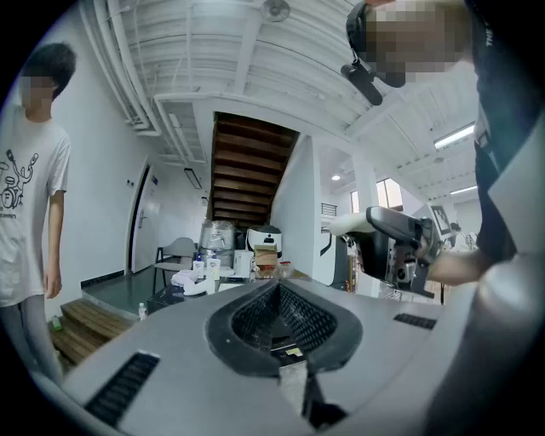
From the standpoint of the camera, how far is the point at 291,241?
1.92 meters

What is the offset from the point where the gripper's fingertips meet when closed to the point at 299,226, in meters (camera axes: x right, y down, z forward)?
(0.333, 0.076, 1.653)

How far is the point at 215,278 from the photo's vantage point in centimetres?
77.7

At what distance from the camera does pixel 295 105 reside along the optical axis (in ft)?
4.45

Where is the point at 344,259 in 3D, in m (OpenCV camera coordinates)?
(1.082, 0.649, 1.807)

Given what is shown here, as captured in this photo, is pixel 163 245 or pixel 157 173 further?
pixel 163 245

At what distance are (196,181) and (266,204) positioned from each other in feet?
7.04

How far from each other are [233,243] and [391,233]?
78.16 inches

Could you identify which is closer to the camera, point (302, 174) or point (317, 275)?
point (317, 275)

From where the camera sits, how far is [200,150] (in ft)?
7.75

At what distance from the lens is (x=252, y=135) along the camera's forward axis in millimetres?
1787

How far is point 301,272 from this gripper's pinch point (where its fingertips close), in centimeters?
161.5

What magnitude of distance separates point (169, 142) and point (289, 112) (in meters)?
2.11

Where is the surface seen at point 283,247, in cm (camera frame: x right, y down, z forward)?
(15.5, 50.3, 213.4)

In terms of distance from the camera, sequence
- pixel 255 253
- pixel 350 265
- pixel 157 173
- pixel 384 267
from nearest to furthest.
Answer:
pixel 384 267 → pixel 255 253 → pixel 350 265 → pixel 157 173

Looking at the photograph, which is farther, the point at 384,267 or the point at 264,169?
the point at 264,169

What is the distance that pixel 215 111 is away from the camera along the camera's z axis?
1330 mm

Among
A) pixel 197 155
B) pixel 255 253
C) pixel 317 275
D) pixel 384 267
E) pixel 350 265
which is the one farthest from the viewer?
pixel 197 155

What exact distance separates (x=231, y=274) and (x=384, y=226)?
1.58 metres

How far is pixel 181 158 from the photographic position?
222.1 cm

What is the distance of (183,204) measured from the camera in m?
3.66

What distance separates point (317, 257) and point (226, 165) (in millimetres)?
2051

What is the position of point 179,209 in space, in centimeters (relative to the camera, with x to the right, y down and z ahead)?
(-291.3, -26.4, 339.0)

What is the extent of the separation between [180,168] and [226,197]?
2.02m

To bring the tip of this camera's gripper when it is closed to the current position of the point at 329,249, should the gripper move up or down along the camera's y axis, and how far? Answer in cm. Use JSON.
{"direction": "down", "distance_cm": 39.8}

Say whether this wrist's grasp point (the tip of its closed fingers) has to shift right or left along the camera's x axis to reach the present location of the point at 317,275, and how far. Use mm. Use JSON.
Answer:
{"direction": "right", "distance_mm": 478}

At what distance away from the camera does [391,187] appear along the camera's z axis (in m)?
5.10
